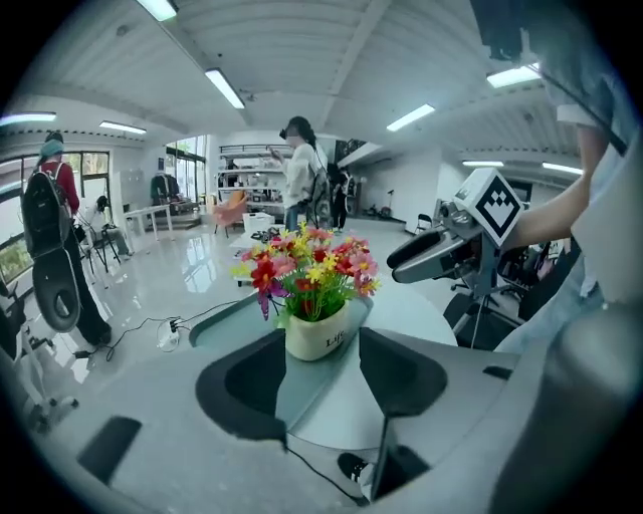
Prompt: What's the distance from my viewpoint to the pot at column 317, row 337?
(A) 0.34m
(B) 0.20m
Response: (B)

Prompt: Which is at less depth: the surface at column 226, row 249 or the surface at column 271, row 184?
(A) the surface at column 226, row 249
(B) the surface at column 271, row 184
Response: (A)

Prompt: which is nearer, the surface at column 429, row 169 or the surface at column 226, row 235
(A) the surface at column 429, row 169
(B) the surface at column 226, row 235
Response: (B)

